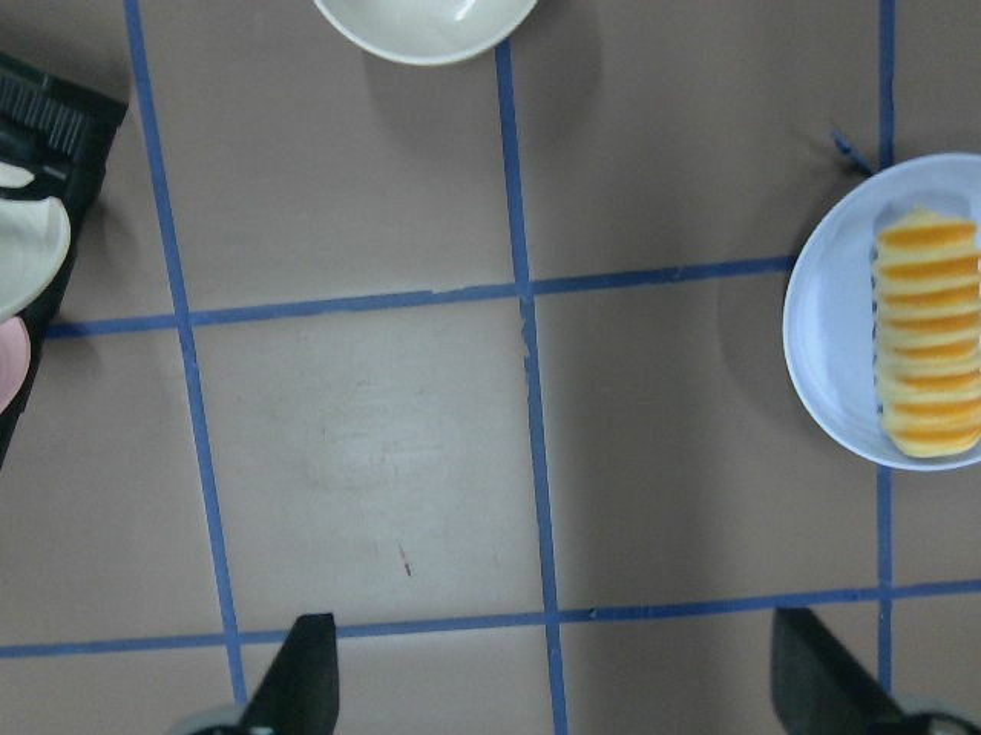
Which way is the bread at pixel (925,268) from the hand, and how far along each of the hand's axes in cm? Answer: 25.0 cm to the right, 8.8 cm up and 29.0 cm forward
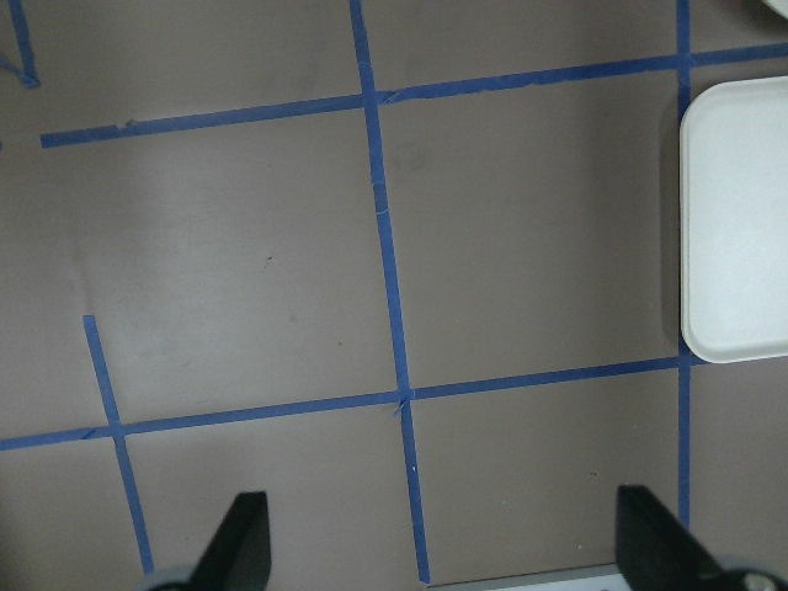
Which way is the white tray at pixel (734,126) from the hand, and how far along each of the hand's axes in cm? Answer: 24.7 cm to the right, 15.6 cm up and 29.9 cm forward
